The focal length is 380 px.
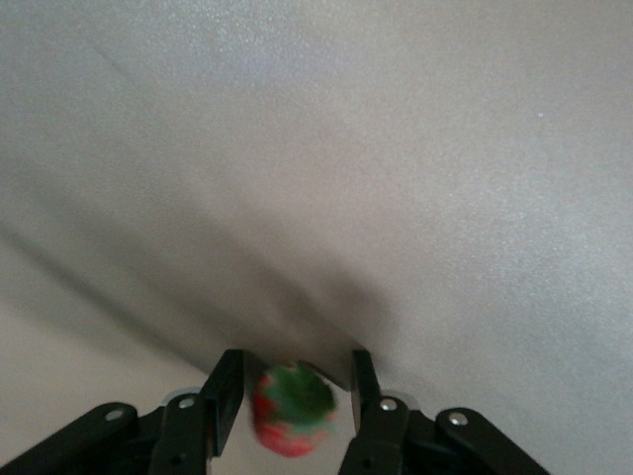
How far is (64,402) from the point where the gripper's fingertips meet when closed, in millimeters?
101

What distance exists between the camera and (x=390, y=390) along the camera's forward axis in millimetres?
153

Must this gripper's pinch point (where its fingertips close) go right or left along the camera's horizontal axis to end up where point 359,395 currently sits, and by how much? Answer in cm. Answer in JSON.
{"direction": "right", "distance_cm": 2.4}

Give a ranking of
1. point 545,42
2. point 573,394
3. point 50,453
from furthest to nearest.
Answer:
1. point 573,394
2. point 545,42
3. point 50,453

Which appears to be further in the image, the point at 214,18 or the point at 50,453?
the point at 214,18

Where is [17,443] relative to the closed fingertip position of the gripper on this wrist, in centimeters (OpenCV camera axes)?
(-12.7, 2.9, 0.9)

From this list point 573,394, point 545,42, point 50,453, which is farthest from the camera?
point 573,394

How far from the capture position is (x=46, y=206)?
0.469ft

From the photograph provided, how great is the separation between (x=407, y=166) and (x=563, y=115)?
0.052 metres

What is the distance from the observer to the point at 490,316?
143mm

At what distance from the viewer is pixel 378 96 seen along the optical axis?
0.413 ft

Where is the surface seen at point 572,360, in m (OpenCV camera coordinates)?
(0.097, 0.046, 0.145)

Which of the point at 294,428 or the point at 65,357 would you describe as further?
the point at 65,357

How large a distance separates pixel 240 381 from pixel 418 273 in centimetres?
8.4

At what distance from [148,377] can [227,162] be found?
97 millimetres

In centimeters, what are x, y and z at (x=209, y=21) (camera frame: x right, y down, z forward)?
(-3.6, -7.1, 12.3)

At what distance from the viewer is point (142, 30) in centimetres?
12.5

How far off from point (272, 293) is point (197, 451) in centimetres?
6.6

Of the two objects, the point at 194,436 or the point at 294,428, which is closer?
the point at 194,436

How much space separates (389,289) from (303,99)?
0.074 metres

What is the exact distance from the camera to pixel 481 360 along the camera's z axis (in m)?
0.148

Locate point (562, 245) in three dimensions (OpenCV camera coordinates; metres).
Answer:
(0.086, 0.001, 0.134)

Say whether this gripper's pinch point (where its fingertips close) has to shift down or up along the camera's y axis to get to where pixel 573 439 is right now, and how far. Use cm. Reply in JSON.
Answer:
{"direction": "down", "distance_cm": 1.8}

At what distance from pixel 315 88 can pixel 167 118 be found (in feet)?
0.170

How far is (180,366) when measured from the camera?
0.516 ft

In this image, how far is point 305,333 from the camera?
15.0 cm

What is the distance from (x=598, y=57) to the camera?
11.9 centimetres
